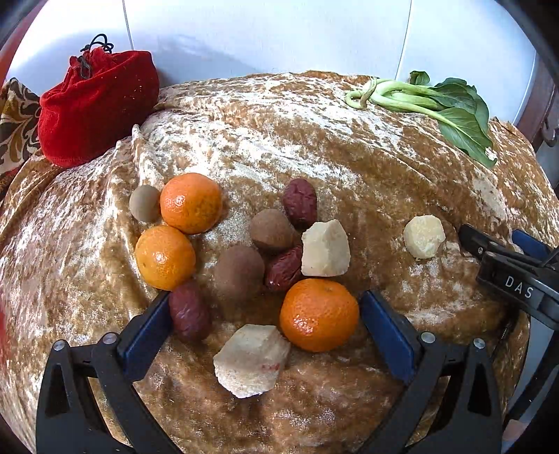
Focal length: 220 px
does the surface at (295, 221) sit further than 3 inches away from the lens yes
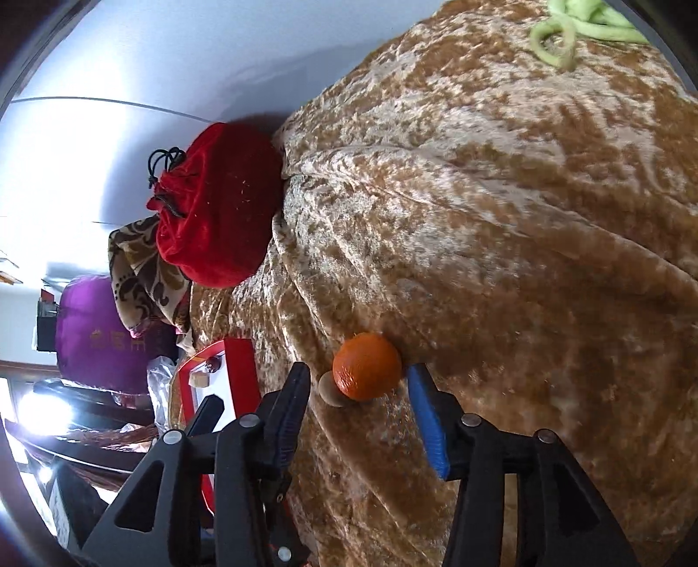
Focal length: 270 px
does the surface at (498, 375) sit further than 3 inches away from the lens yes
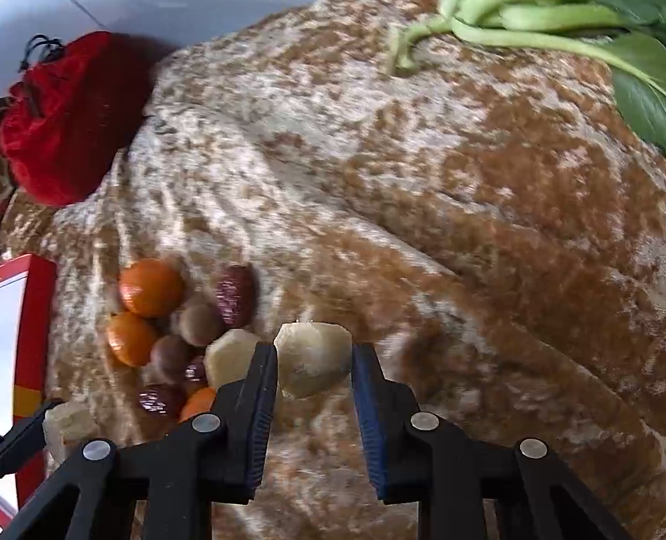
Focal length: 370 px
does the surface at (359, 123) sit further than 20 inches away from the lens no
